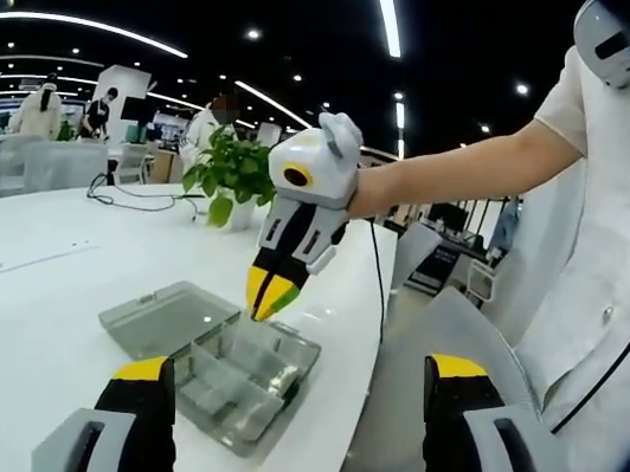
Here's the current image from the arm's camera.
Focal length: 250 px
Camera-to-spot at (406, 130) range? Tell me briefly.

Roughly 4.94m.

Camera-to-spot at (262, 217) range? Tell me briefly.

Roughly 1.01m.

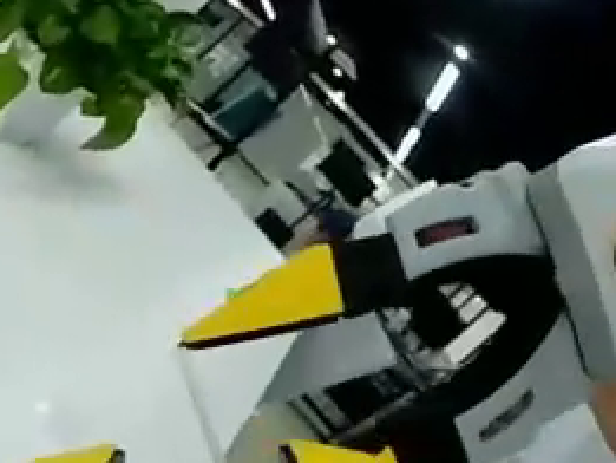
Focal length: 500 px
Camera-to-spot at (475, 412) range? Tell me briefly.

Roughly 0.14m.

Camera-to-spot at (343, 431) range? Tell me briefly.

Roughly 3.04m.

